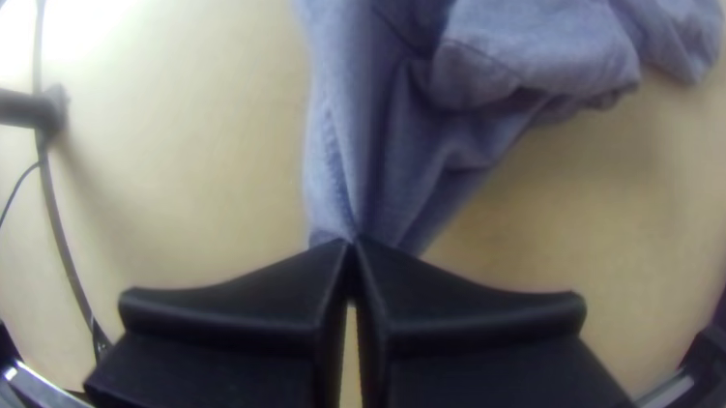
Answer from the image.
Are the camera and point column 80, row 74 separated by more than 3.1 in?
yes

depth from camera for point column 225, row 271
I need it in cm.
18.7

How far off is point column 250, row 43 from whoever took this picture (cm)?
17.2

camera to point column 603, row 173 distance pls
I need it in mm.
174

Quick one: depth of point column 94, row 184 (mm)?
185

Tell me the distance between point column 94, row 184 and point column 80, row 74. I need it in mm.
91

